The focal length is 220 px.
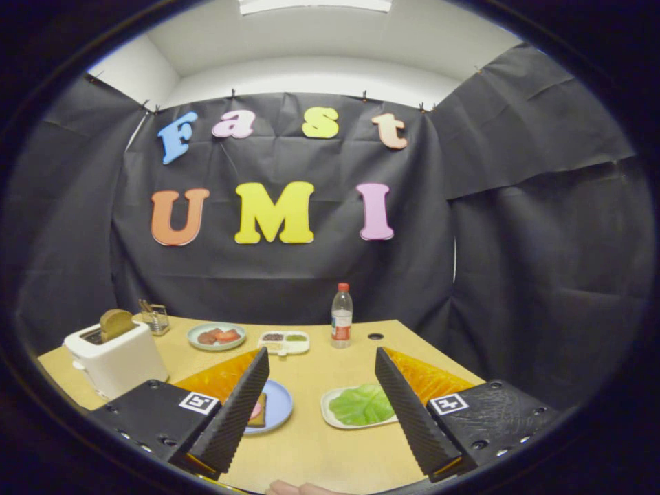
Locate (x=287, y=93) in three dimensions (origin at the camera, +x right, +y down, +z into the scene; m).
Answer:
(-0.255, -1.049, 0.972)

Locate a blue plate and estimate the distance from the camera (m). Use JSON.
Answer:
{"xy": [278, 405], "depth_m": 0.307}

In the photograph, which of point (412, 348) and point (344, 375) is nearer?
point (344, 375)

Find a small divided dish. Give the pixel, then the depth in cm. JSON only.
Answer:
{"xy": [283, 342], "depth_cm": 63.7}

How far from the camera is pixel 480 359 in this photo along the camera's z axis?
2.285 ft

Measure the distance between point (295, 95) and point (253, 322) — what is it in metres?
1.42

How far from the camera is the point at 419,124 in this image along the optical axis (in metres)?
1.06

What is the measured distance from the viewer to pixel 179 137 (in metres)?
0.86

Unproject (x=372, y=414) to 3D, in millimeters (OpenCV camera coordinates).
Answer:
(78, 349, 281)

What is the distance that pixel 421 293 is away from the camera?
3.465 feet

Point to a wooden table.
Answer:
(311,447)

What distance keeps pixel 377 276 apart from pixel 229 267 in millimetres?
694

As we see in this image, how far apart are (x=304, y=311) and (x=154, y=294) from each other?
2.543 ft

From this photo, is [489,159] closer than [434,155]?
Yes

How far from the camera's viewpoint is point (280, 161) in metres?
0.98

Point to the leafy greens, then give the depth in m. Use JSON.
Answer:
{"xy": [361, 404], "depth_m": 0.319}

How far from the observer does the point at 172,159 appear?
85.6cm

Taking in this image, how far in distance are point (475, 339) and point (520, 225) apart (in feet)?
2.01

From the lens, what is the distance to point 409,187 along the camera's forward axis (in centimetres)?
105.1

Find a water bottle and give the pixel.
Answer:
(341, 315)

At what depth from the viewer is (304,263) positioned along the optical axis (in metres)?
0.99

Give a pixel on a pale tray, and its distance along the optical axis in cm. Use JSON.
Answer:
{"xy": [328, 412], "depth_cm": 30.6}

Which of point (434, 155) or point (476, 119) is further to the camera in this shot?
point (434, 155)
